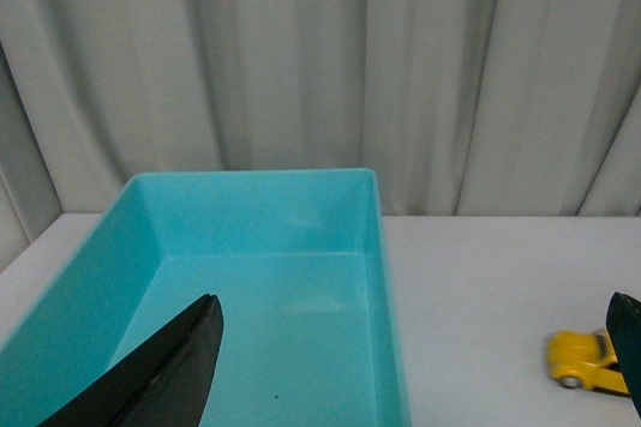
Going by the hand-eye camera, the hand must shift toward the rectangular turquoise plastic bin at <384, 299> down.
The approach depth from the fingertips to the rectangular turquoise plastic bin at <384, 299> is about 0.17 m.
